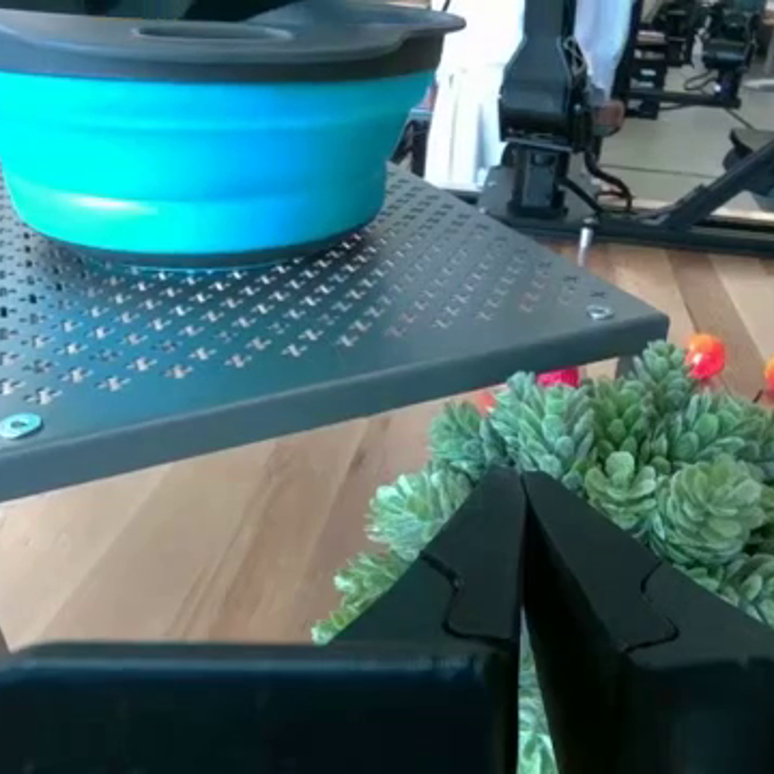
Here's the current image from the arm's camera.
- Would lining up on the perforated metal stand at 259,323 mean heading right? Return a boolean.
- False
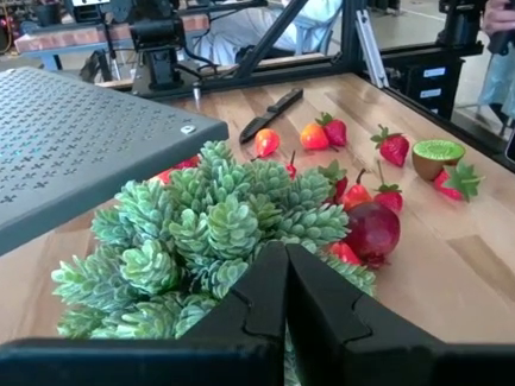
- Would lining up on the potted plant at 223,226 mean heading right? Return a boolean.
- False
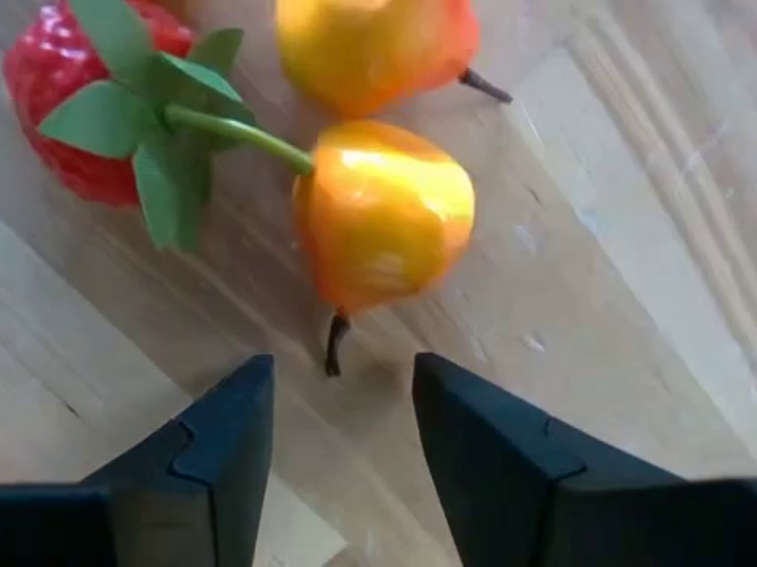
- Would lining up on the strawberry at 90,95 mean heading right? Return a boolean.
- False
